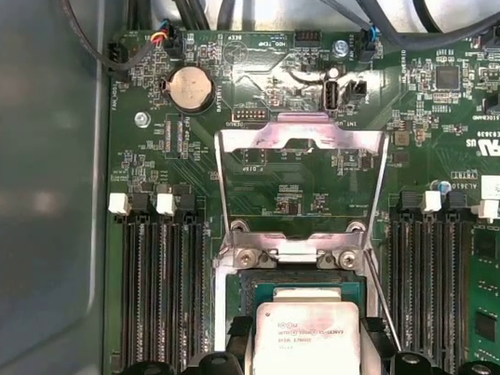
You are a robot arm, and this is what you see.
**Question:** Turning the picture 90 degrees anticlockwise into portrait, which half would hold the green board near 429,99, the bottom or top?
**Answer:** top

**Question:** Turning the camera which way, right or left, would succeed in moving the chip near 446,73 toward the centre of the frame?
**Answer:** right

